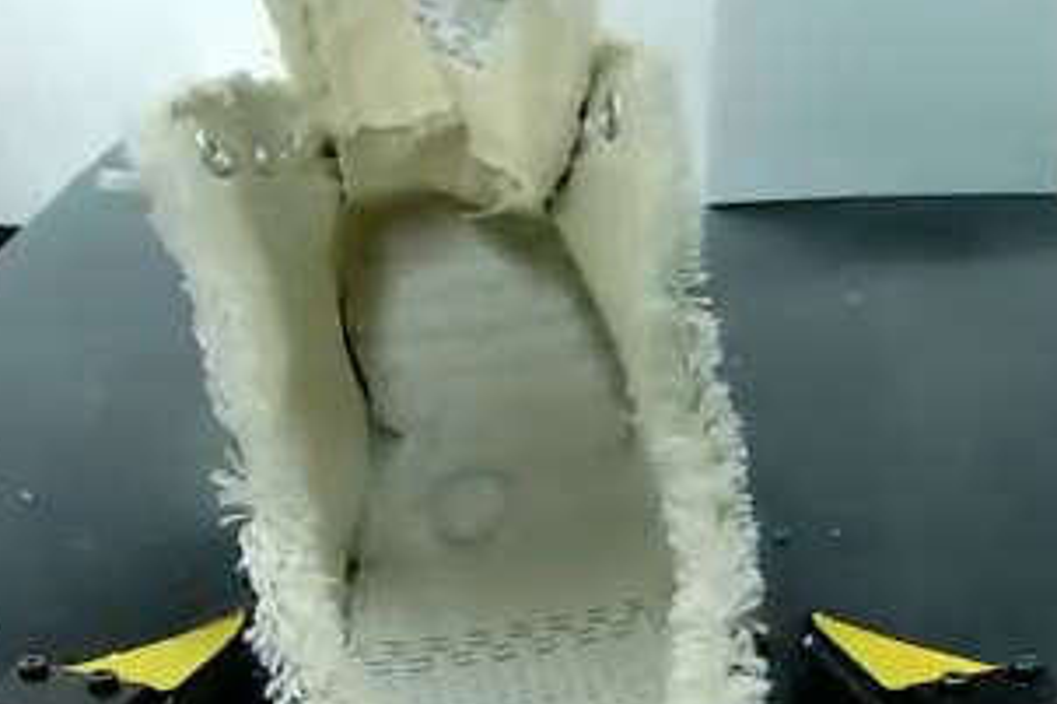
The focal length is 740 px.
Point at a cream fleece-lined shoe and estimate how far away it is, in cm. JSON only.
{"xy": [428, 232], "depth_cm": 19.9}
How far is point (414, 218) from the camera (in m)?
0.198
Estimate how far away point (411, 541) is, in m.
0.147
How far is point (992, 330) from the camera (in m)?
0.244
